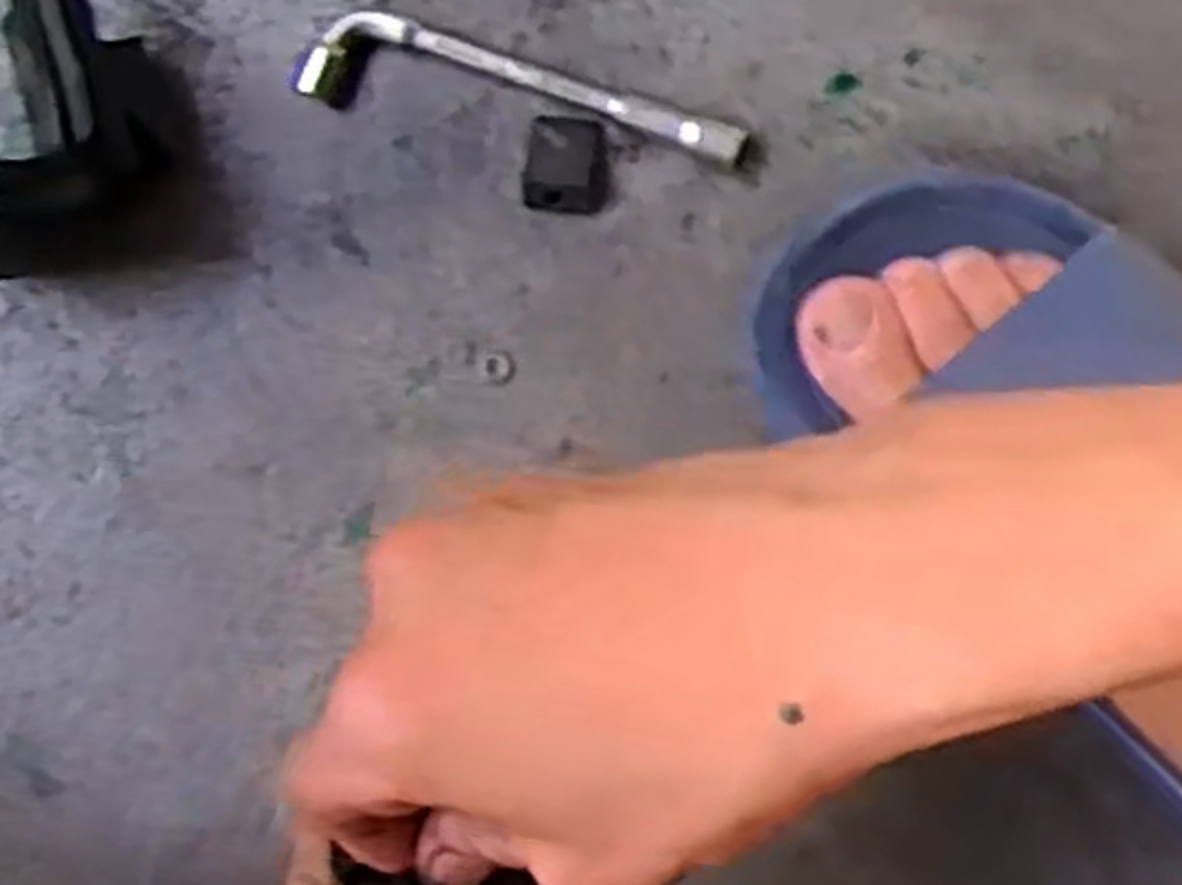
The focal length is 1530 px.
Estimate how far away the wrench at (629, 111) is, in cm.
49.7
